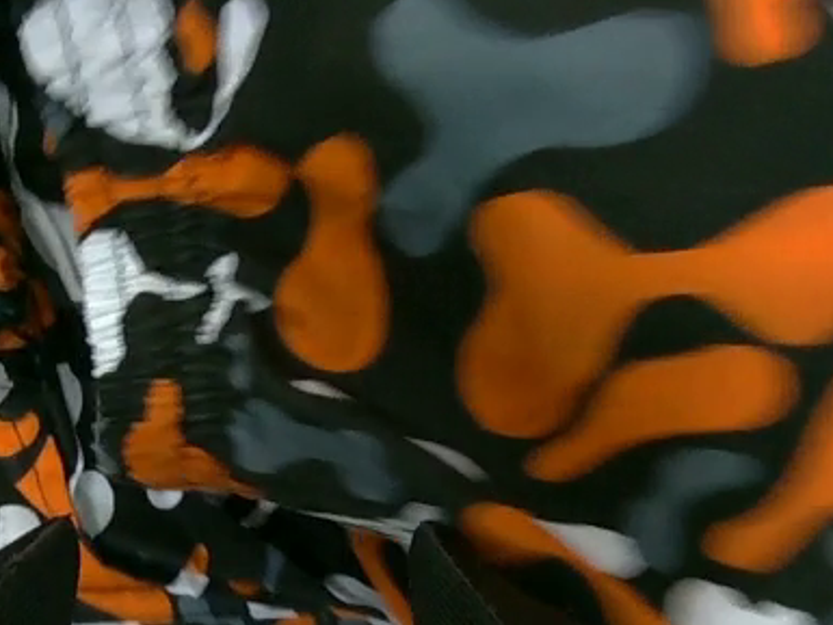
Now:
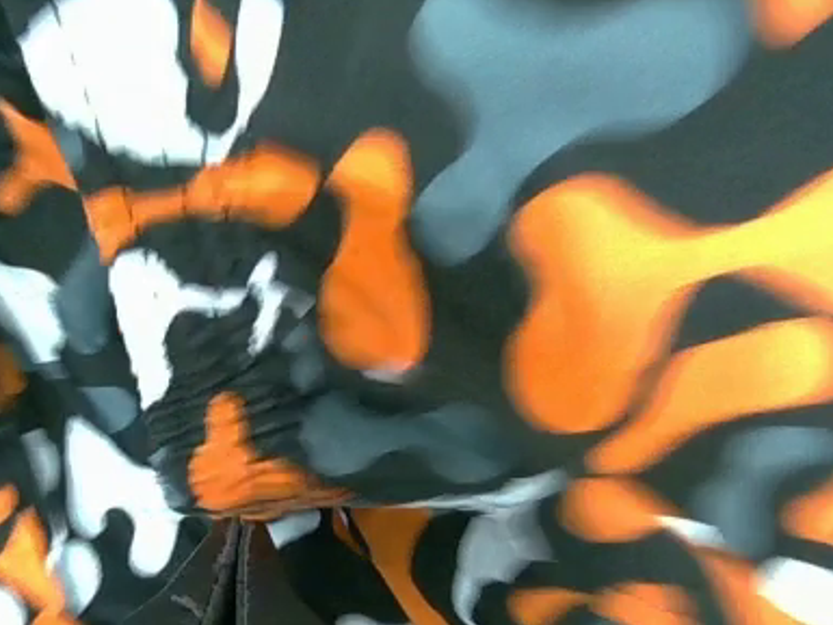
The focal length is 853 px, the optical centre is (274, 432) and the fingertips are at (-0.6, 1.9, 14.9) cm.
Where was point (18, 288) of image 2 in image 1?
[54, 229]
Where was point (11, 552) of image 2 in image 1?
[37, 473]
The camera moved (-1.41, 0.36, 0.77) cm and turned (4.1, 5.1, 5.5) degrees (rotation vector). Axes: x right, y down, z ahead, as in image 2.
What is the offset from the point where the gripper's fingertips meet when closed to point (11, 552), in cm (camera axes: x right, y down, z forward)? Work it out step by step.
Match in image 1: (37, 473)
Lens distortion: small
Corrected for the turn = (37, 473) rotated by (-4.1, -5.1, -5.5) degrees = (-41, 564)
Shift in x = -41 - 11 = -52 px
Pixels from centre = -41 - 274 = -315 px
Depth = (focal length * move right - pixels from centre * move ahead) / shift = (853 * (-1.41) - (-315) * 0.77) / (-52) = (-1202.73 - (-242.55)) / (-52) = -960.18 / (-52) = 18.5 cm
Right of the camera = (x - centre x) * depth / focal length = (11 - 274) * 18.5 / 853 = -5.7 cm
Down from the camera = (y - centre y) * depth / focal length = (552 - 432) * 18.5 / 853 = 2.6 cm
From the fingertips = (right, down, depth) - fingertips = (-5.7, 2.6, 18.5) - (-0.6, 1.9, 14.9) = (-5.1, 0.7, 3.6) cm
Between the fingers? no
